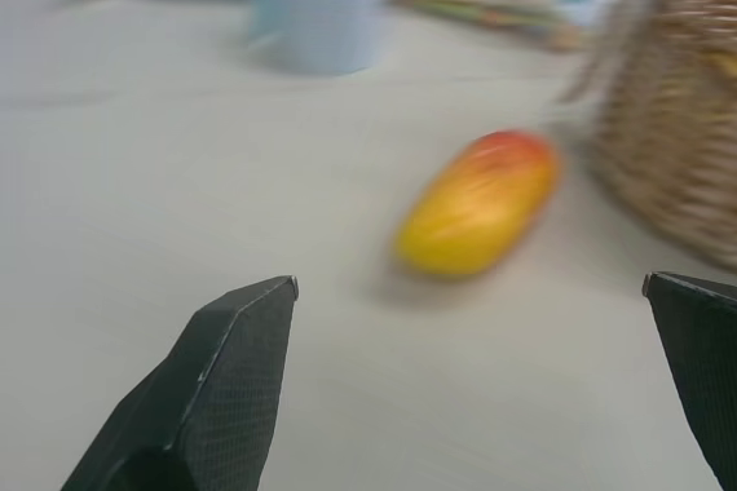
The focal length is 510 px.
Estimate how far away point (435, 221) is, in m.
0.23
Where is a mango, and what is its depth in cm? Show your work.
Position in the image: (479, 202)
Edge pixels: (437, 176), (523, 237)
Size in the image = √((523 - 437)² + (237 - 176)²) = 105 px
Physical size ≈ 5.2 cm
Distance from the camera = focal length · physical size / size in the image = 510 · 5.2 / 105 = 25.3 cm
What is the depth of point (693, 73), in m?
0.25
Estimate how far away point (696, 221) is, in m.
0.27
